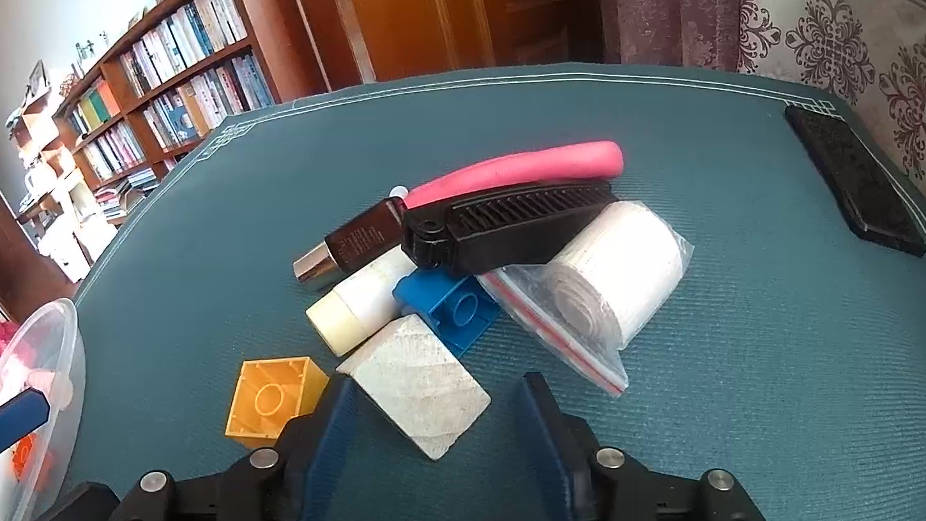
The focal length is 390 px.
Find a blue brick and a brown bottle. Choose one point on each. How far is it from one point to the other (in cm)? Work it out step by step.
Blue brick: pixel (453, 309), depth ≈ 12.9 cm
Brown bottle: pixel (357, 246), depth ≈ 16.5 cm
Difference across the image ≈ 4.6 cm
Depth difference = 16.5 - 12.9 = 3.6 cm
Total distance = √(difference across the image² + depth difference²) = √(4.6² + 3.6²) = 5.8 cm
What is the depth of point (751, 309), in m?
0.119
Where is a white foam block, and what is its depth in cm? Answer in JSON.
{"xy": [421, 389], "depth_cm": 11.9}
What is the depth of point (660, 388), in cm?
11.3
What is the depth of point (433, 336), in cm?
12.5
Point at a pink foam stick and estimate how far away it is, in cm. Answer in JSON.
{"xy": [516, 169], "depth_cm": 16.2}
